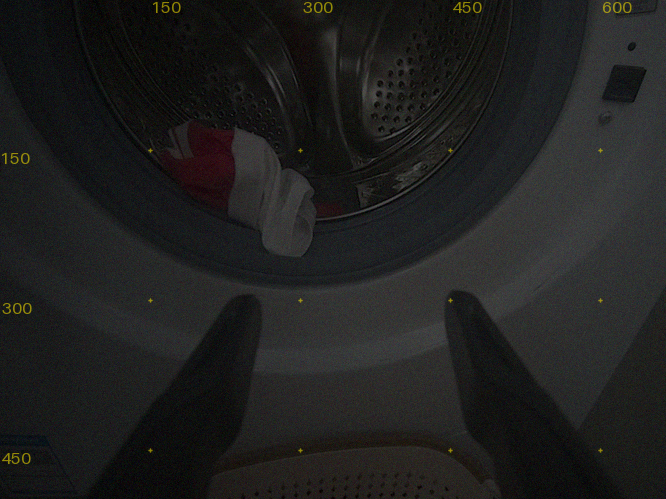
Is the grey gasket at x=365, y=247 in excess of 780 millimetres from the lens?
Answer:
No.
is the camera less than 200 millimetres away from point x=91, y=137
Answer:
No.
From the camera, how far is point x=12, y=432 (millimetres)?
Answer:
That's 429 millimetres.
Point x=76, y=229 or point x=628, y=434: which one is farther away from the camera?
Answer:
Point x=628, y=434 is further.
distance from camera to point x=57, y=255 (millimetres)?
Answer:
330 millimetres from the camera.
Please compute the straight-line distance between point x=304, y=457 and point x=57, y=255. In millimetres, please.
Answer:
They're about 266 millimetres apart.
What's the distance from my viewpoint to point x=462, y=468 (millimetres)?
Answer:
Around 427 millimetres.
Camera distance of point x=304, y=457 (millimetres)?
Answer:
It's 437 millimetres away.
